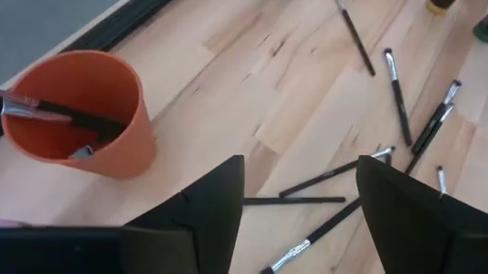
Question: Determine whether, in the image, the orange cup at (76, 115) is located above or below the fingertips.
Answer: above

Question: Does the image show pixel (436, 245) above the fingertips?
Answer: no

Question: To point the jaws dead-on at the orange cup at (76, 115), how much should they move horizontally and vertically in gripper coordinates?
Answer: 16.2 cm to the left, 2.0 cm down

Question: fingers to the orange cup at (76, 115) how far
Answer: 19.5 cm

